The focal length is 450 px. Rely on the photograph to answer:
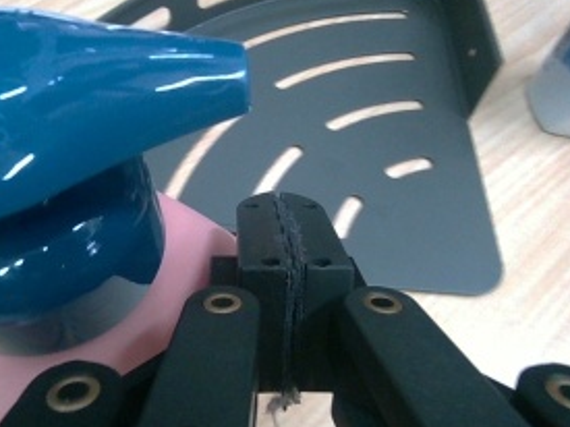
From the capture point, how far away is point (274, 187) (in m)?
0.22

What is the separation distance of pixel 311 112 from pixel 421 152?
0.06 metres

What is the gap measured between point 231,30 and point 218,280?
0.752ft

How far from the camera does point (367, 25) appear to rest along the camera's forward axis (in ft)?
0.95

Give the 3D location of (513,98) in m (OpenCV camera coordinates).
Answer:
(0.127, -0.065, 0.269)

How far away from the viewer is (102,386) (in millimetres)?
56

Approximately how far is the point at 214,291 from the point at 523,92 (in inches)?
10.17

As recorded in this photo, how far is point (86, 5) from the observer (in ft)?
0.94

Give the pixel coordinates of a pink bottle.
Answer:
(52,351)

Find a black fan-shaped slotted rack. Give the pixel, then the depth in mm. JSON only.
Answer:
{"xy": [405, 125], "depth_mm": 248}

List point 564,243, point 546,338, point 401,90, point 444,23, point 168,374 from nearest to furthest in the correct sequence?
1. point 168,374
2. point 546,338
3. point 564,243
4. point 401,90
5. point 444,23

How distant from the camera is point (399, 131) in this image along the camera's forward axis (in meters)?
0.25

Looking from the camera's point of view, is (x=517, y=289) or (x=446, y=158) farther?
(x=446, y=158)

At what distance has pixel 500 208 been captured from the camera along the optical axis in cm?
22.7

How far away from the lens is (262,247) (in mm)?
90

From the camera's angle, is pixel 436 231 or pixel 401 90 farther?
pixel 401 90

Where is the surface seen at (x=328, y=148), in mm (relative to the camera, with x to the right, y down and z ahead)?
(21, -33, 235)

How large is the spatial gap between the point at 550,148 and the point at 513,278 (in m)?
0.09

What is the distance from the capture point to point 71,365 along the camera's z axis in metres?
0.06
